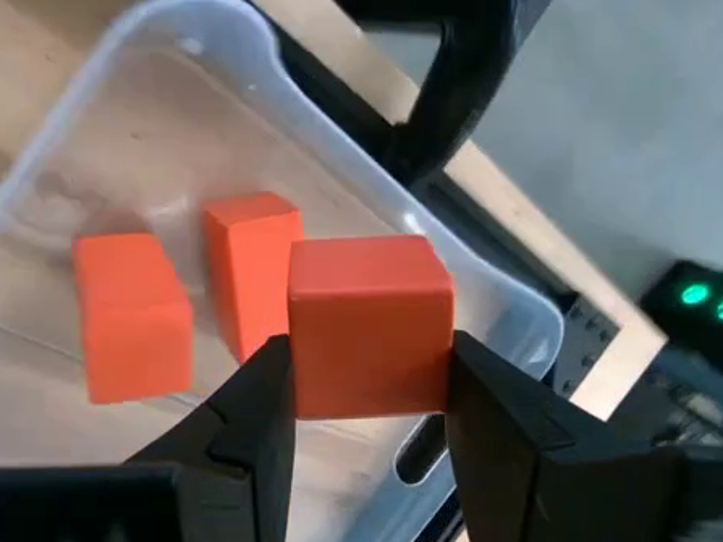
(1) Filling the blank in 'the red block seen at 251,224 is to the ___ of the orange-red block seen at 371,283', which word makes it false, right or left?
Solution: Right
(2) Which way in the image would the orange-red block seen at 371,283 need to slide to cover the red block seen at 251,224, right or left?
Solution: Left
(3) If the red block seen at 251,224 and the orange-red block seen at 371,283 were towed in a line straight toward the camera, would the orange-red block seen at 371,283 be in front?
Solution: Yes
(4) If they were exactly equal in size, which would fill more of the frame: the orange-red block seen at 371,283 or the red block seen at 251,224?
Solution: The orange-red block
